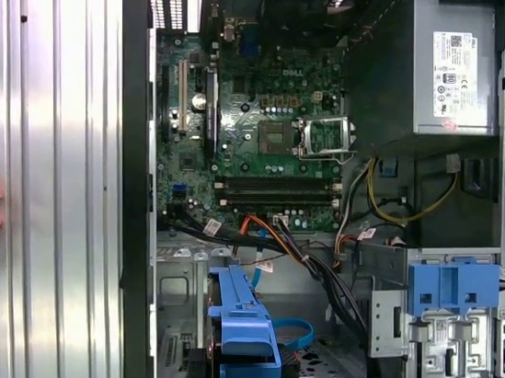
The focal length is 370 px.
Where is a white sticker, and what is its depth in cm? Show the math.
Pixel: (453, 48)
Endpoints: (454, 32), (454, 117)
Size in the image = 117 - 32 = 85 px
Physical size ≈ 7.8 cm
Depth = focal length × physical size / size in the image = 370 × 7.8 / 85 = 34.0 cm
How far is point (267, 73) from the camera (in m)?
0.460
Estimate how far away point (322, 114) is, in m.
0.466
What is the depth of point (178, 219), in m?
0.412
